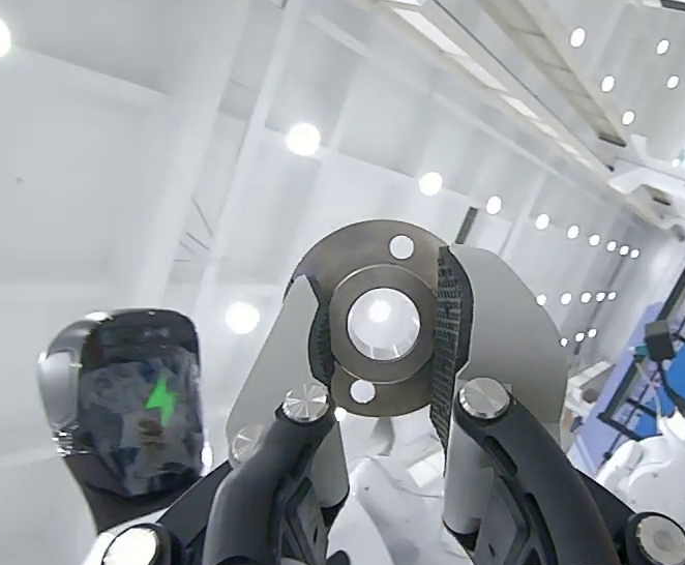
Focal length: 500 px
the spot at pixel (x=131, y=216) depth estimate: 13 feet.
the spot at pixel (x=228, y=304) depth estimate: 15 feet.
the spot at pixel (x=121, y=191) depth estimate: 13 feet.
the spot at pixel (x=262, y=156) depth estimate: 14 feet.
